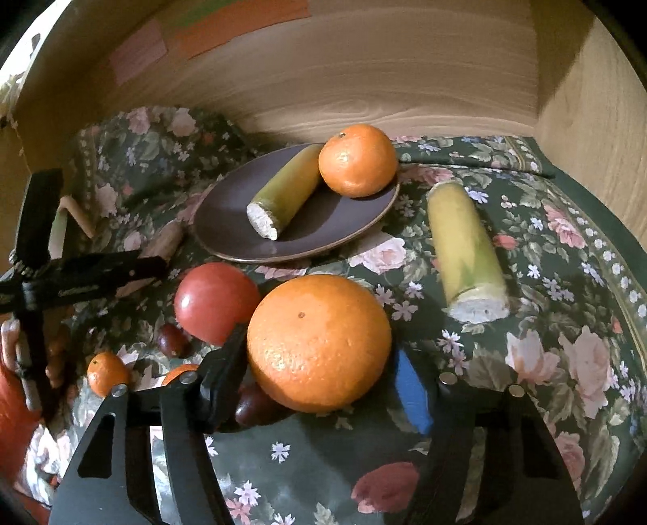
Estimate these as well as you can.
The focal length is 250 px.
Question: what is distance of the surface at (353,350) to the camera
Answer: Approximately 3.3 in.

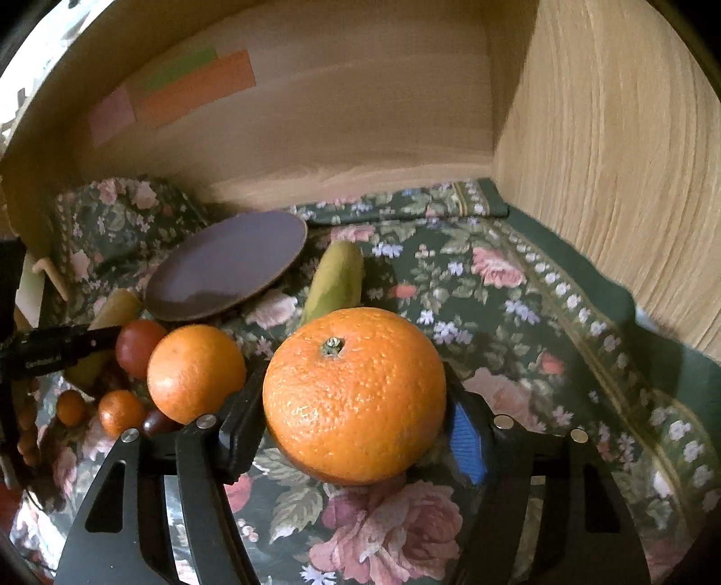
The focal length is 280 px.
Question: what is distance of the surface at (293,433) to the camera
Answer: Approximately 2.8 in.

